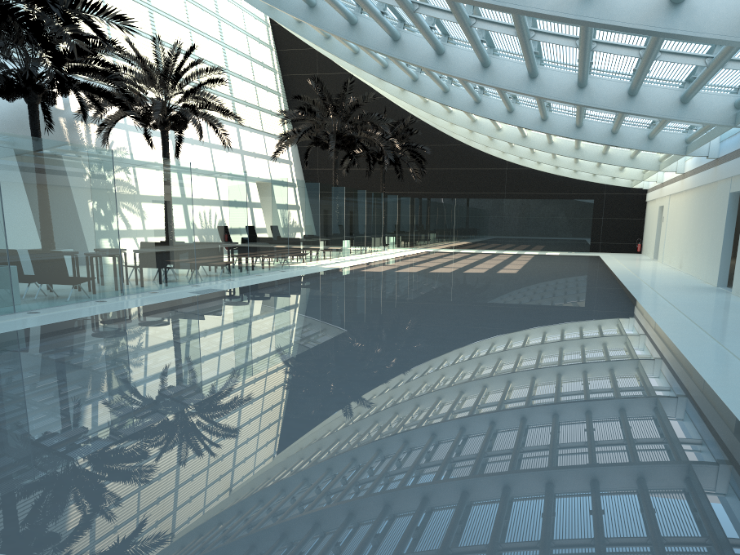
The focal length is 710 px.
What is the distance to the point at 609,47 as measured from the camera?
458 inches

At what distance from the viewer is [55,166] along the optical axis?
12.2 m

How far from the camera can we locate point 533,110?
20677mm

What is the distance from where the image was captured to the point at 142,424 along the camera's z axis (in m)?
5.32

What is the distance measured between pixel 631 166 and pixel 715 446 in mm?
22471

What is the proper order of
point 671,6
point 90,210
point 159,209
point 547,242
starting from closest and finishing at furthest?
point 671,6 → point 90,210 → point 159,209 → point 547,242

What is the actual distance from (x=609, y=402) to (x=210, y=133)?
2850 cm

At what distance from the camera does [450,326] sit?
10.7 m

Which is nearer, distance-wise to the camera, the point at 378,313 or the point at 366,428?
the point at 366,428

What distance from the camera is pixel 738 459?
462 cm

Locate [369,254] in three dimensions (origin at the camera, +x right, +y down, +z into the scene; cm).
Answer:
(-3, -94, 3086)

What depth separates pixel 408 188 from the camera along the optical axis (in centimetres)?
4085

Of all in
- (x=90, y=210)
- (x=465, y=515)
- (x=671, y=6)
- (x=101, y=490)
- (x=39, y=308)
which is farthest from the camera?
(x=90, y=210)

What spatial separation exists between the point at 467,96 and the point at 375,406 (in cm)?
1656

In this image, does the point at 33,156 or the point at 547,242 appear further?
the point at 547,242

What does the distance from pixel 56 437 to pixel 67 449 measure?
1.02ft

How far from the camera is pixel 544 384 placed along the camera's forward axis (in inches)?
271

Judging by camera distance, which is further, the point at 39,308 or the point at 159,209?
the point at 159,209

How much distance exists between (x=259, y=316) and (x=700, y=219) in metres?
15.4

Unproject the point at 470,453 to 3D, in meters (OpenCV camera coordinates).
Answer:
(0.68, 1.18, 4.71)

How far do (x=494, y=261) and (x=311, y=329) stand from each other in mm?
19588

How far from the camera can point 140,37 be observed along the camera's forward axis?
28.5 metres

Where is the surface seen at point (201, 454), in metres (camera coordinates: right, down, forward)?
(-1.12, 1.17, 4.64)
